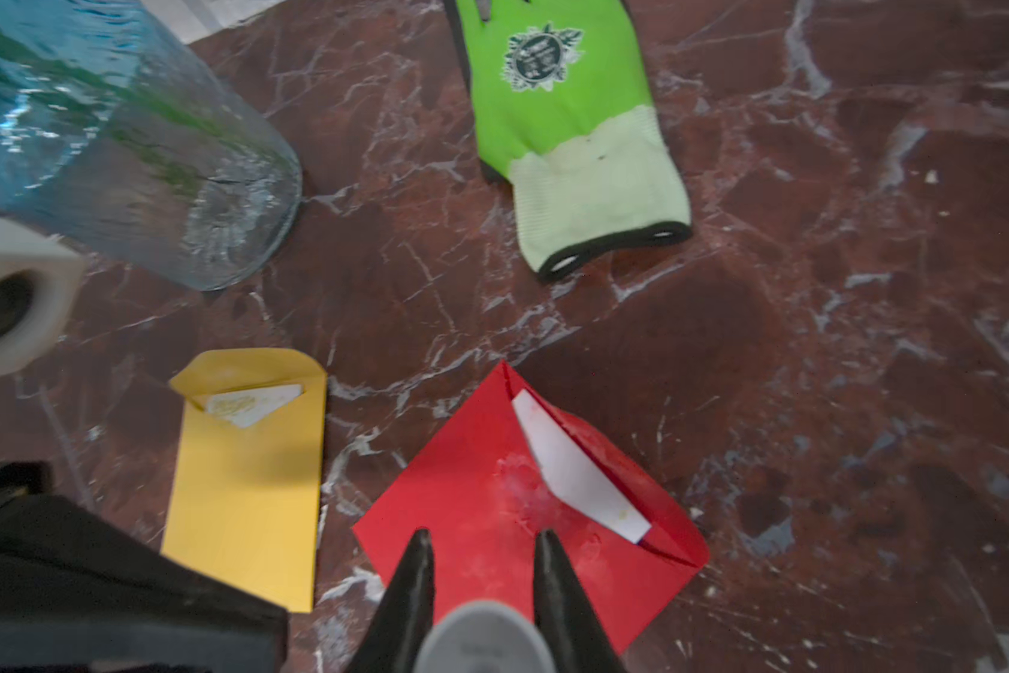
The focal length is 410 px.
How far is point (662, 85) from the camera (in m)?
0.219
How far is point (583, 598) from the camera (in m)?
0.072
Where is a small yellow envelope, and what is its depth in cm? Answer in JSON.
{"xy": [240, 534], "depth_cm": 22.2}
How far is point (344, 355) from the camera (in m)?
0.237
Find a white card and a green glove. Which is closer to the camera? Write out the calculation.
White card: pixel (580, 484), depth ≈ 17.2 cm
Green glove: pixel (552, 62), depth ≈ 22.8 cm
Compare the depths: 17.2 < 22.8
Closer to the camera: white card
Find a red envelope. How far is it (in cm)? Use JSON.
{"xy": [472, 491], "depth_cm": 18.5}
